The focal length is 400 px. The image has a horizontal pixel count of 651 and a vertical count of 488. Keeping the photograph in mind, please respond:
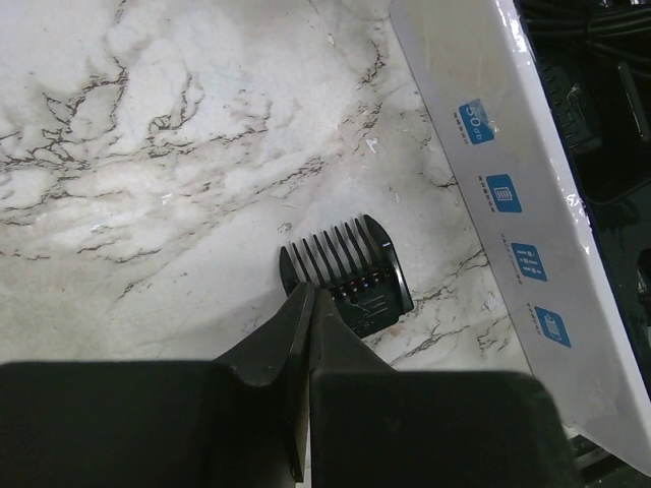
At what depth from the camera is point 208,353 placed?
6.52 inches

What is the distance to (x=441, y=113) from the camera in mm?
166

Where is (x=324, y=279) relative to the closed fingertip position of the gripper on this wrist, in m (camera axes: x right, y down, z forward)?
(0.005, -0.006, 0.021)

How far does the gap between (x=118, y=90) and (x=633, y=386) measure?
0.214m

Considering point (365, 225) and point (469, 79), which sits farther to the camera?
point (365, 225)

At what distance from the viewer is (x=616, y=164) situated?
15.9 cm

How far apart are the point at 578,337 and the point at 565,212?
0.175 feet

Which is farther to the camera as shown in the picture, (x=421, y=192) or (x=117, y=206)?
(x=421, y=192)

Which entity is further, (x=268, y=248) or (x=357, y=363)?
(x=268, y=248)

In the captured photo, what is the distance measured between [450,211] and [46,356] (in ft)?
0.584

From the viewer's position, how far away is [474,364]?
0.631ft

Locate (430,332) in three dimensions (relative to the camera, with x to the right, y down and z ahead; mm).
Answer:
(48, 39, 186)

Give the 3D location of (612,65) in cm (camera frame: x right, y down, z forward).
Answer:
(11.8, -7.6, 16.3)

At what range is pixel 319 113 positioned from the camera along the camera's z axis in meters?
0.167

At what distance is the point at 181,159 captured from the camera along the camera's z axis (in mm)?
157

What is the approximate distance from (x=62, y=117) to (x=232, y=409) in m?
0.152

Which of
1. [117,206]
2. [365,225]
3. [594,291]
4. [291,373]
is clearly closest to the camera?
[291,373]

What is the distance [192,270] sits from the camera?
0.161 m

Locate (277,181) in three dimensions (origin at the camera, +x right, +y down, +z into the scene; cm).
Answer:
(-2.1, -2.8, 16.5)

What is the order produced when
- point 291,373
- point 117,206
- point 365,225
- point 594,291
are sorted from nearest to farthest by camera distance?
point 291,373 → point 594,291 → point 117,206 → point 365,225

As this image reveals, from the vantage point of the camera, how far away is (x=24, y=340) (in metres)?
0.151

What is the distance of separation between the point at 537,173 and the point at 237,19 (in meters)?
0.127

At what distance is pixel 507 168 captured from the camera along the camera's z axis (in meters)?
0.142

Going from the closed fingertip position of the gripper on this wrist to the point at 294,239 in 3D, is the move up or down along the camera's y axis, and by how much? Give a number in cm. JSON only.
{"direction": "up", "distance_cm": 2.3}

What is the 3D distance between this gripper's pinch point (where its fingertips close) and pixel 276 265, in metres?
0.027

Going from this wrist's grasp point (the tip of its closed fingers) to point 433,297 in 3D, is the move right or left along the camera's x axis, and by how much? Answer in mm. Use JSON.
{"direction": "right", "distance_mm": 55}

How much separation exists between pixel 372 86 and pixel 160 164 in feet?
0.307
